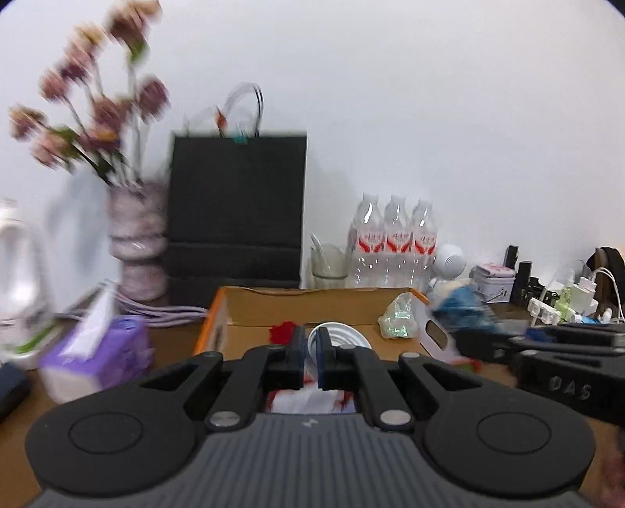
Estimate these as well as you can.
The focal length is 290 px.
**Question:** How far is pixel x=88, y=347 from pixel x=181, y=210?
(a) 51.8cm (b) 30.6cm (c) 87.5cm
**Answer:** b

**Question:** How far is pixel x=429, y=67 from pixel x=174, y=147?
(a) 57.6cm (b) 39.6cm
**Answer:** a

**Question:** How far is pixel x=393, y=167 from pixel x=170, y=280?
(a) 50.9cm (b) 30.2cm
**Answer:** a

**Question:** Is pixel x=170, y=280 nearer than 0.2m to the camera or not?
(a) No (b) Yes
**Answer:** a

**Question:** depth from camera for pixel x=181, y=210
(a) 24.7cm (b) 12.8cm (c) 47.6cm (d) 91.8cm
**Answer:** c

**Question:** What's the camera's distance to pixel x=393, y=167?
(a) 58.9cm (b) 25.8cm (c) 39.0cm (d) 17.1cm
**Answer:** a

